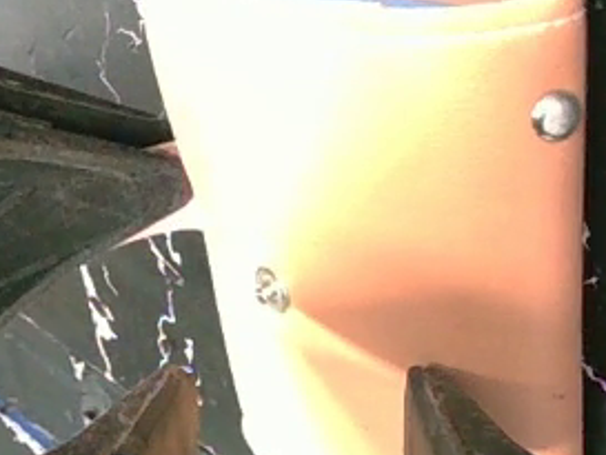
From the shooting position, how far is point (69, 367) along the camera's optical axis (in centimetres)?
32.1

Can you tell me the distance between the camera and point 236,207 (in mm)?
168

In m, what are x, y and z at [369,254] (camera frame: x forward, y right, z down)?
(0.148, 0.010, 0.004)

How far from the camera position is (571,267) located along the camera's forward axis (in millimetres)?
141

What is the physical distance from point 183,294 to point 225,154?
0.082 metres

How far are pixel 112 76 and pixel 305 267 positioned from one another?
3.18 inches

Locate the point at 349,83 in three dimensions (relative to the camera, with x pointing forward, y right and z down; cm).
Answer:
(13.5, 0.7, -2.0)

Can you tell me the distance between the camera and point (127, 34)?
0.670 feet

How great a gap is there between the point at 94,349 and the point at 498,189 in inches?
7.52

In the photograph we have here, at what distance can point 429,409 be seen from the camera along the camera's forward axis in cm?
11.8

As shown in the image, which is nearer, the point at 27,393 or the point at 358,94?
the point at 358,94

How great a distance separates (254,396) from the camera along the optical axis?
191 mm

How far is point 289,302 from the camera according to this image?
6.59 inches

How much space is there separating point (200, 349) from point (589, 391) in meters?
0.115

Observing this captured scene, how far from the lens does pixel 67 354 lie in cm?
31.7

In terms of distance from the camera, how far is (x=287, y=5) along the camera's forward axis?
140mm

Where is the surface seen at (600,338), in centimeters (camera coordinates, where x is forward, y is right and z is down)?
(14.8, 4.6, 1.7)

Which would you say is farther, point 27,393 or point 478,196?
point 27,393

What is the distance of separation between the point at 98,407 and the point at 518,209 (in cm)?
21.9

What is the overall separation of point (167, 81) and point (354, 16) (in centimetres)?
4.7
